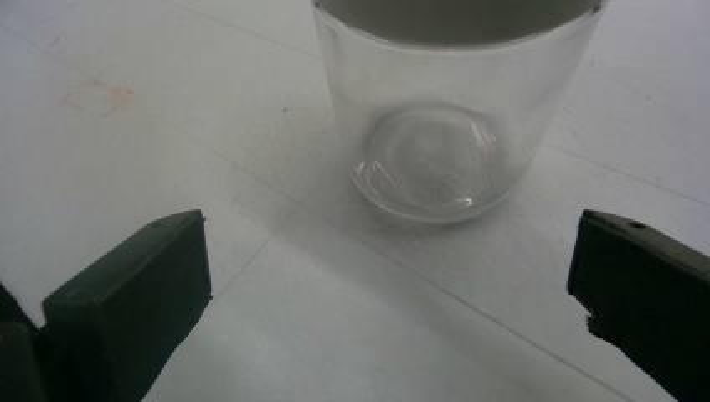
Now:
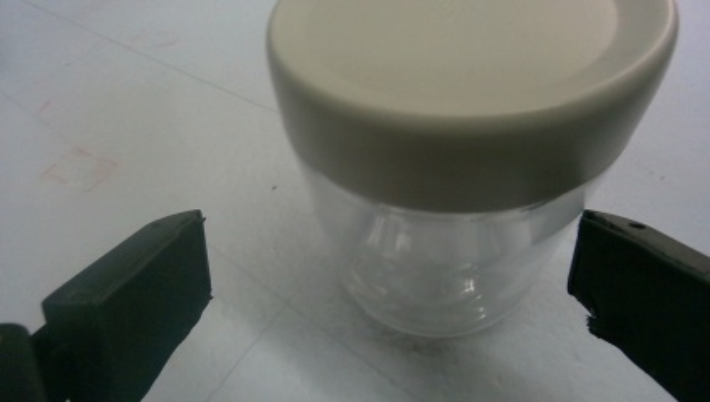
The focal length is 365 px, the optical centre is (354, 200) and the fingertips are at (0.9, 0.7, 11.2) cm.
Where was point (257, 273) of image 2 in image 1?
[271, 181]
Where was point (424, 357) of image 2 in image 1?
[426, 244]
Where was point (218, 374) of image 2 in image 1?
[240, 261]
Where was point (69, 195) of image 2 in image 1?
[87, 119]
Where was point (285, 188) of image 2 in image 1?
[295, 110]
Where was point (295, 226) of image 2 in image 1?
[306, 142]
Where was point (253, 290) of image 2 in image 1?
[269, 195]
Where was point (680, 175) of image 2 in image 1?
[665, 94]
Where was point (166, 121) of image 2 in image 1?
[177, 54]
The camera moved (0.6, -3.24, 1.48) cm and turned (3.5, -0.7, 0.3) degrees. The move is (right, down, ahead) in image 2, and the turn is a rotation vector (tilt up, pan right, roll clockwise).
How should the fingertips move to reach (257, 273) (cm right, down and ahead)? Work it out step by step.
In image 1: (271, 181)
Lens distortion: small
With the camera's turn undone = (271, 181) rotated by (-3.5, 0.7, -0.3) degrees = (276, 204)
Disparity in y = 204 - 273 = -69 px
Pixels from centre = 204 - 200 = 4 px
Depth = (focal length · move down - pixels from centre · move ahead) / disparity = (365 · (-3.24) - 4 · 1.48) / (-69) = (-1182.6 - 5.92) / (-69) = -1188.52 / (-69) = 17.2 cm
Right of the camera = (x - centre x) · depth / focal length = (257 - 354) · 17.2 / 365 = -4.6 cm
Down from the camera = (y - centre y) · depth / focal length = (273 - 200) · 17.2 / 365 = 3.4 cm
From the fingertips = (right, down, depth) - fingertips = (-4.6, 3.4, 17.2) - (0.9, 0.7, 11.2) = (-5.5, 2.7, 6.0) cm
Would the fingertips close on that exact spot? no
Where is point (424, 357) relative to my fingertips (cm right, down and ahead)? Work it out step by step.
In image 1: (426, 244)
Lens distortion: small
With the camera's turn undone = (426, 244) rotated by (-3.5, 0.7, -0.3) degrees = (432, 267)
Disparity in y = 267 - 357 = -90 px
Pixels from centre = 267 - 200 = 67 px
Depth = (focal length · move down - pixels from centre · move ahead) / disparity = (365 · (-3.24) - 67 · 1.48) / (-90) = (-1182.6 - 99.16) / (-90) = -1281.76 / (-90) = 14.2 cm
Right of the camera = (x - centre x) · depth / focal length = (424 - 354) · 14.2 / 365 = 2.7 cm
Down from the camera = (y - centre y) · depth / focal length = (357 - 200) · 14.2 / 365 = 6.1 cm
From the fingertips = (right, down, depth) - fingertips = (2.7, 6.1, 14.2) - (0.9, 0.7, 11.2) = (1.8, 5.4, 3.0) cm
Would the fingertips close on that exact spot? no
